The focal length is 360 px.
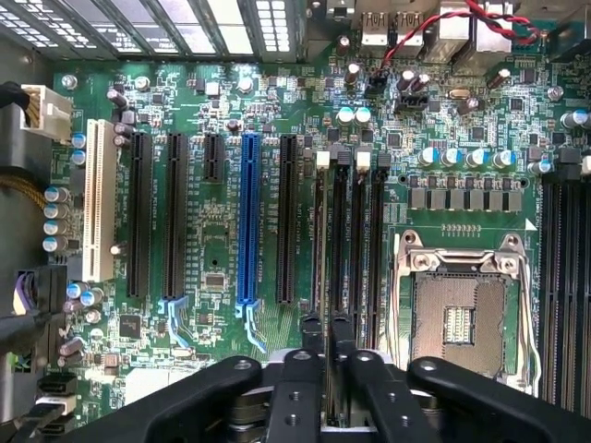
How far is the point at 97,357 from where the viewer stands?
203mm

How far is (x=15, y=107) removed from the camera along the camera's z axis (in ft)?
0.62

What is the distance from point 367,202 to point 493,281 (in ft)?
0.27

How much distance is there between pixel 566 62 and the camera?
0.20 meters

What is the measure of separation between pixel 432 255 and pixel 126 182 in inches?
6.87

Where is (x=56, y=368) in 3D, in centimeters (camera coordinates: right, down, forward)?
(-13.5, 8.1, 20.4)

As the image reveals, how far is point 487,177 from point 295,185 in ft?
0.35

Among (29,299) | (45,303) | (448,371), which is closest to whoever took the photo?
(448,371)

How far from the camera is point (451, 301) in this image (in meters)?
0.20

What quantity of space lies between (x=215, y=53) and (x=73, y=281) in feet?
0.49

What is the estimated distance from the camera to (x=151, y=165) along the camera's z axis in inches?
7.97

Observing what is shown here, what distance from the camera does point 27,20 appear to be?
0.17 m

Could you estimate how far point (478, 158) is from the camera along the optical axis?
0.19m

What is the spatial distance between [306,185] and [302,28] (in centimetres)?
7.8

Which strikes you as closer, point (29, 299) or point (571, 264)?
point (29, 299)

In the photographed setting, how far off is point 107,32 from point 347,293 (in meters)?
0.18

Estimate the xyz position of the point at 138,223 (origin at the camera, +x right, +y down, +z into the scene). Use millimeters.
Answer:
(-85, -1, 196)

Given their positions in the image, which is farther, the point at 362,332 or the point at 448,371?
the point at 362,332

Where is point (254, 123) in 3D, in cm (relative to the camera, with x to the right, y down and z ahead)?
(-2.3, -5.7, 20.2)

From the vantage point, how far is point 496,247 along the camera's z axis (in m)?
0.20

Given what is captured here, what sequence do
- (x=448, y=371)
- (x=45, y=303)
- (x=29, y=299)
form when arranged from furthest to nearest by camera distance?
(x=45, y=303), (x=29, y=299), (x=448, y=371)

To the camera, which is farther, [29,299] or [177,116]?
[177,116]

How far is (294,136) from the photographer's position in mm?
192
